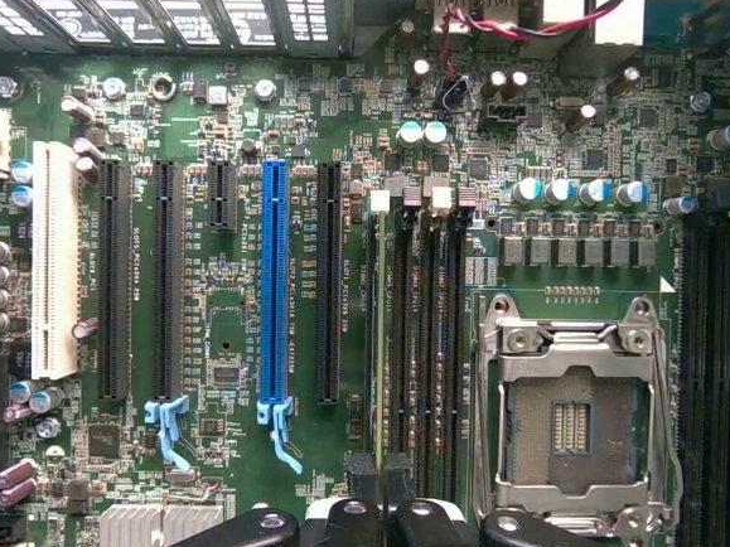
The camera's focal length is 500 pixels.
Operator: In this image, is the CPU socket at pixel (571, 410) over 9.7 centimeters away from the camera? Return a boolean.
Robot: True
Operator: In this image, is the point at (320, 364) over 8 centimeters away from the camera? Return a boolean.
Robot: True
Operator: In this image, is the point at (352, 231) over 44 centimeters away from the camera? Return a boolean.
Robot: False
